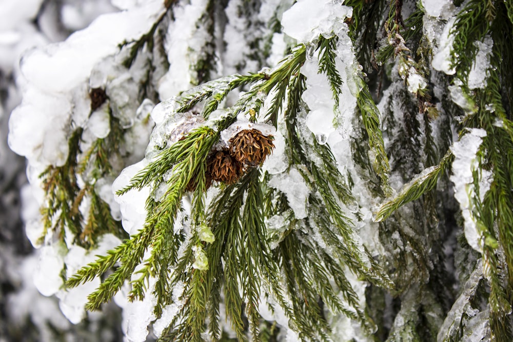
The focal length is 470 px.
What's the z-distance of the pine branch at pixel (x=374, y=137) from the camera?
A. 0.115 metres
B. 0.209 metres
B
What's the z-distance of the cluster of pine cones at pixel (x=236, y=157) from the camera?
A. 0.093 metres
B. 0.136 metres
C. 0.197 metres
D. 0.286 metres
C
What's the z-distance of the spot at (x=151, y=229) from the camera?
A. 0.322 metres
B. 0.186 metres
B
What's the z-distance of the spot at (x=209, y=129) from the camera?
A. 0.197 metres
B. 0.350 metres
A
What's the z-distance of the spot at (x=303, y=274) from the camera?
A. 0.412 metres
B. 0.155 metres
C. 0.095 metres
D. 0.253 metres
D
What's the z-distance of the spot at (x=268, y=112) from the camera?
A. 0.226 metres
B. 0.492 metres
A
